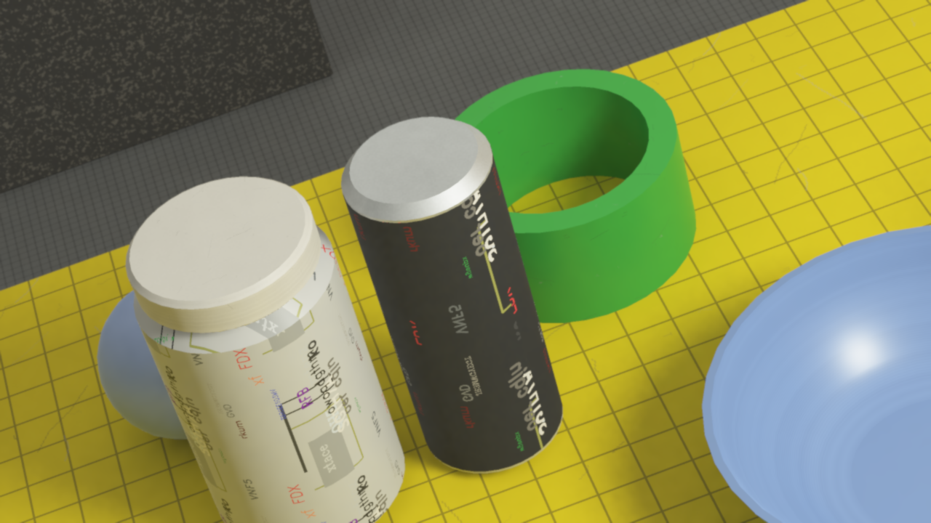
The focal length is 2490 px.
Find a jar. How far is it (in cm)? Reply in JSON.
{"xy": [264, 356], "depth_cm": 83.8}
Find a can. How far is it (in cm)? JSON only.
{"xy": [454, 293], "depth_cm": 85.5}
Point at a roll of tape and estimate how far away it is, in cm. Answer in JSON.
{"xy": [609, 229], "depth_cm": 94.3}
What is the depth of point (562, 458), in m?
0.917
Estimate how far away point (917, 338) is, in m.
0.902
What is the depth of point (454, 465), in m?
0.917
